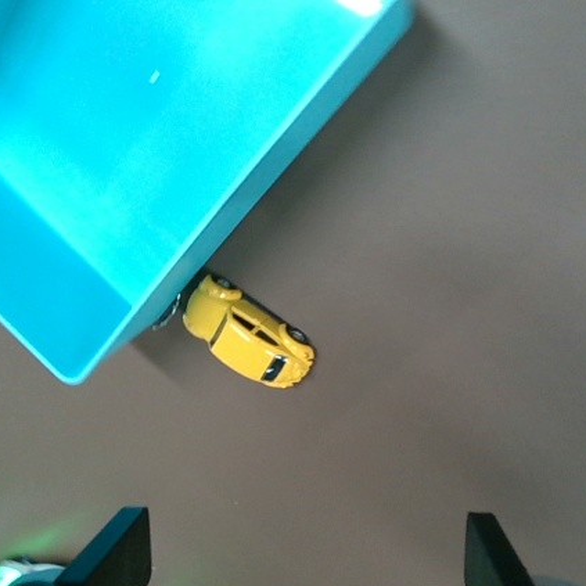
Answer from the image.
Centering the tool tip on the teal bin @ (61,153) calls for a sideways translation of 0.207 m to the left.
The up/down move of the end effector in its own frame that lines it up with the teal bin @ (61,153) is 0.183 m up.
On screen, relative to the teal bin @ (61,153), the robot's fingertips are lower.
